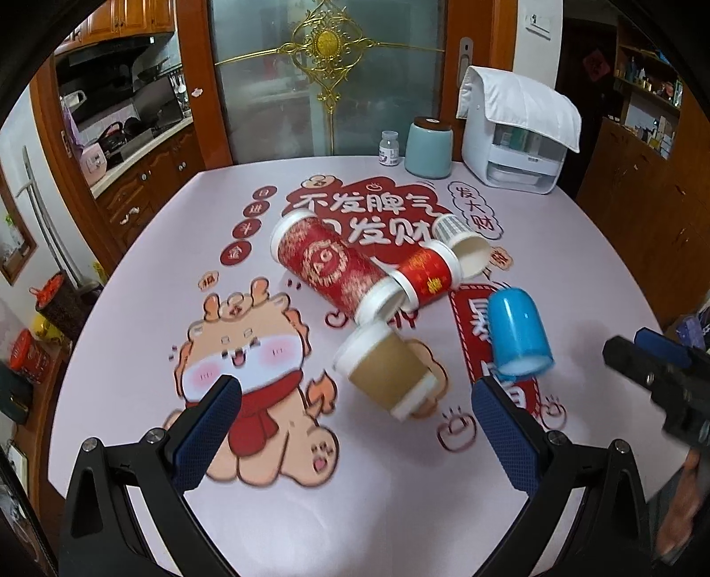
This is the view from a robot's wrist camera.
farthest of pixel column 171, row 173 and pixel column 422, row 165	Pixel column 171, row 173
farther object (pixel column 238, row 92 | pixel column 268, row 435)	Pixel column 238, row 92
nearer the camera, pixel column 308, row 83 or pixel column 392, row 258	Pixel column 392, row 258
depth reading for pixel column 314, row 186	22 inches
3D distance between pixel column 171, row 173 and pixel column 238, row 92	50 inches
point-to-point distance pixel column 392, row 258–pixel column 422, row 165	12 inches
